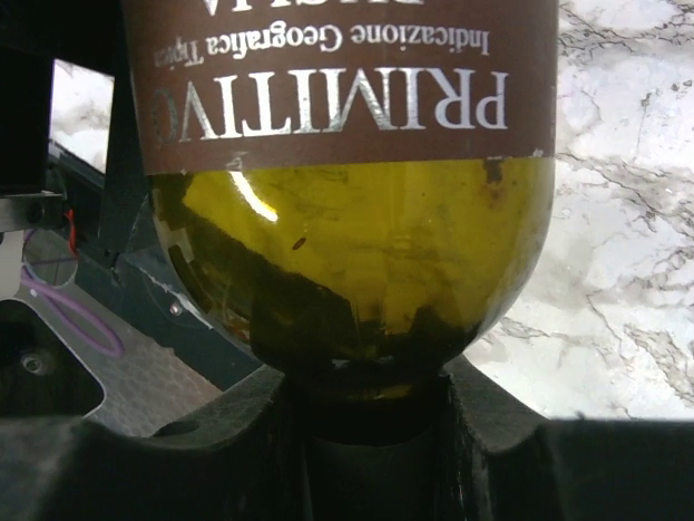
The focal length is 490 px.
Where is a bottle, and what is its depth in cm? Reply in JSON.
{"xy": [348, 117], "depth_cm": 7.1}
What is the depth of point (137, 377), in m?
0.500
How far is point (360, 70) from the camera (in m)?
0.070
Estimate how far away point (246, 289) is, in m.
0.081
